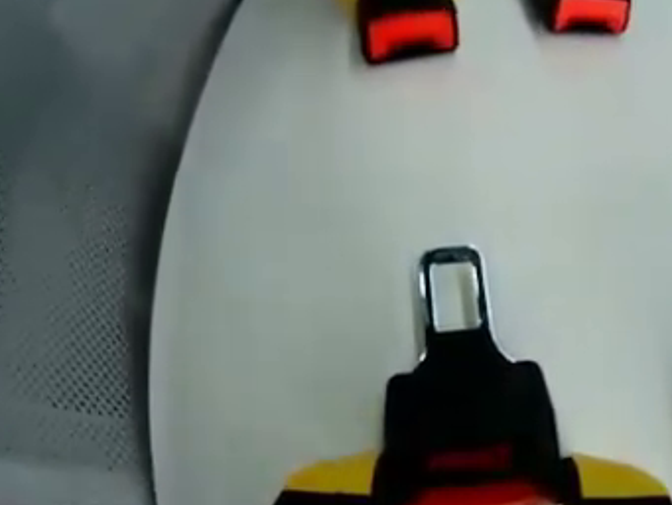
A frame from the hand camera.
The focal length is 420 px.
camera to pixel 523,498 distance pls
Approximately 9 centimetres.
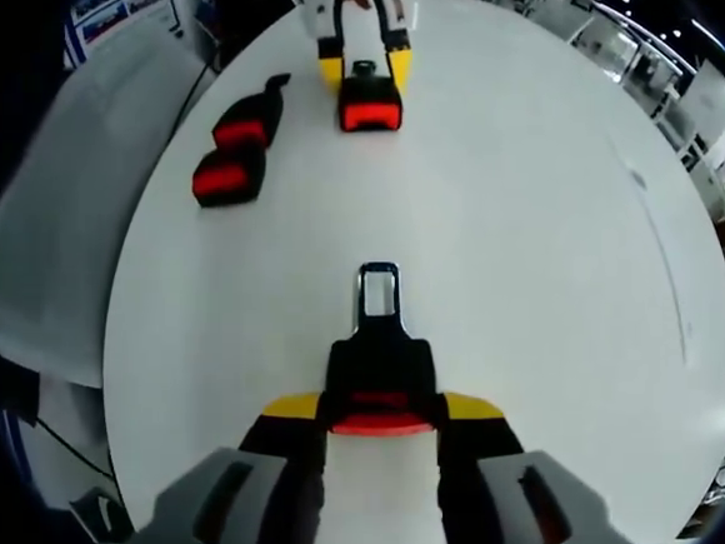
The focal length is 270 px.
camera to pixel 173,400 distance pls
Approximately 12 centimetres.
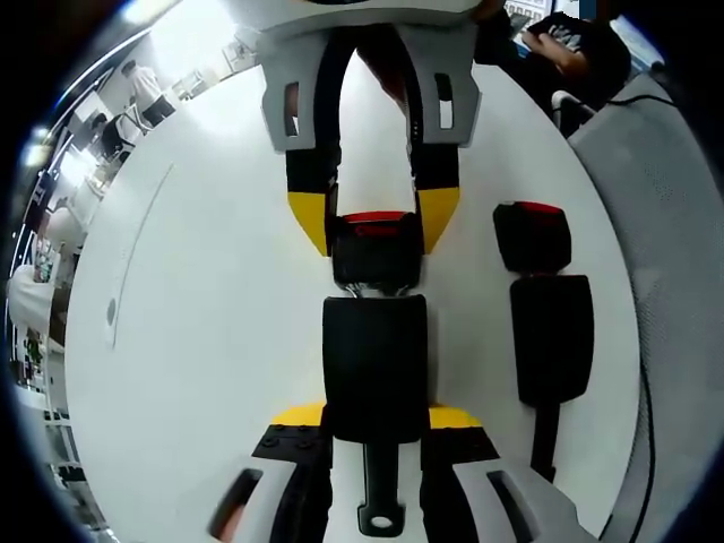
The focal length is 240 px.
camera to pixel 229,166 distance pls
Approximately 20 centimetres.
